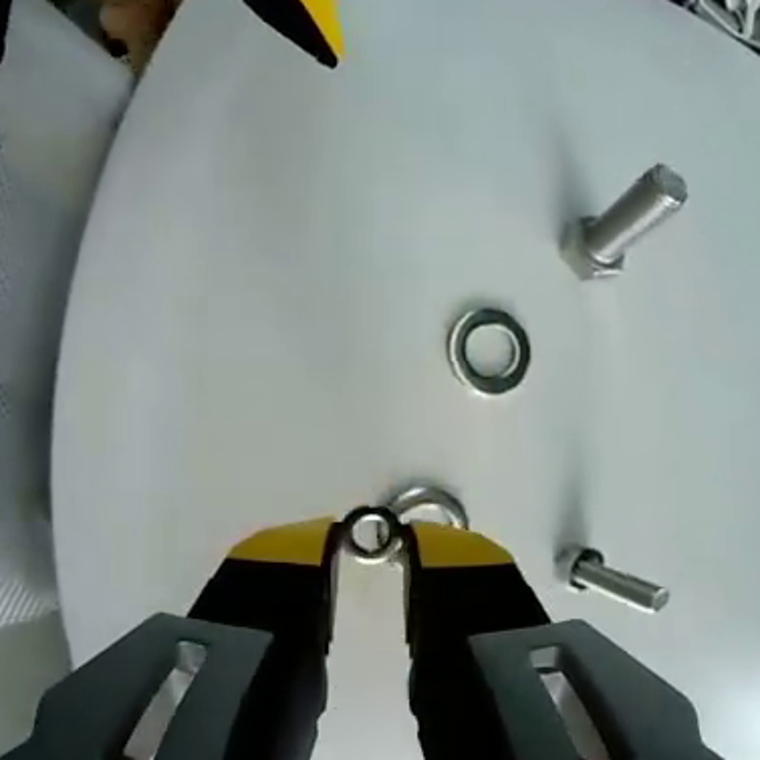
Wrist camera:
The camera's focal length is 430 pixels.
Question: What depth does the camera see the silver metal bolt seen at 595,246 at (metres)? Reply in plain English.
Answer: 0.164 m, roughly.

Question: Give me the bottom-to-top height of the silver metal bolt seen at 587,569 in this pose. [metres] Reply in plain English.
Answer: I'd say 0.057 m.

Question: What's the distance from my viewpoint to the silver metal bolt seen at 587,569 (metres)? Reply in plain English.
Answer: I'd say 0.132 m.

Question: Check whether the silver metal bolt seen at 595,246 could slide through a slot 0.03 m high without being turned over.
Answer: nope

